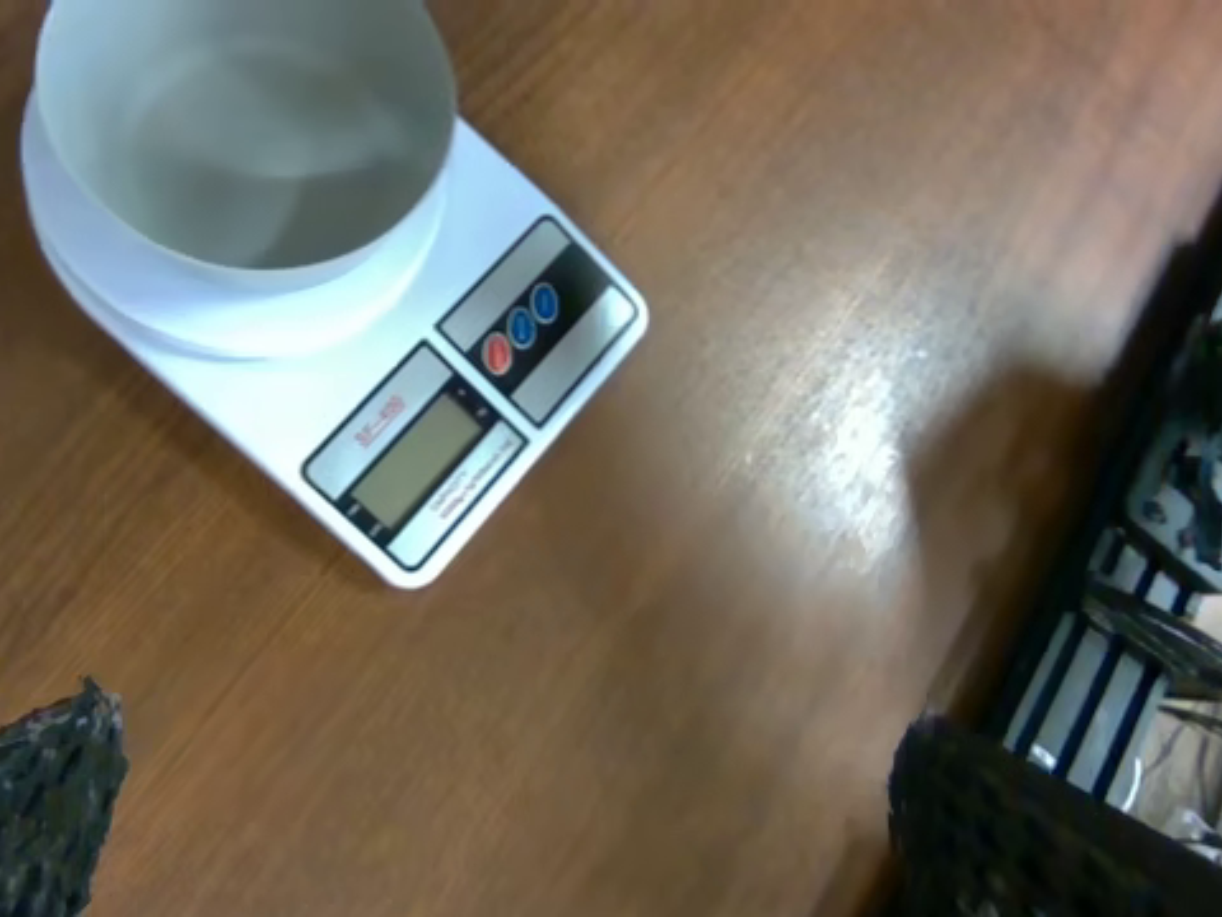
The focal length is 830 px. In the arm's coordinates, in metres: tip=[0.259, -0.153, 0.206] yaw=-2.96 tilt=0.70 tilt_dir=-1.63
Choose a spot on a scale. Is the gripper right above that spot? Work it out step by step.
Scale: at (421, 378)
Where the gripper would land: (398, 674)
Offset right in the picture ~ 0.002 m
Offset up in the picture ~ 0.107 m
Picture right, in the arm's axes = (cos(yaw), sin(yaw)) = (cos(-2.96), sin(-2.96)) = (-0.984, -0.181)
Picture up, in the arm's axes = (-sin(yaw), cos(yaw)) = (0.181, -0.984)
Move = offset right * picture right + offset up * picture up = 0.002 * (-0.984, -0.181) + 0.107 * (0.181, -0.984) = (0.017, -0.106) m
New position = tip + move = (0.259, -0.153) + (0.017, -0.106) = (0.276, -0.259) m
Distance to move = sqrt(0.017**2 + (-0.106)**2) = 0.107 m
Lined up (within 0.02 m)? 0.107 >= 0.02, so no
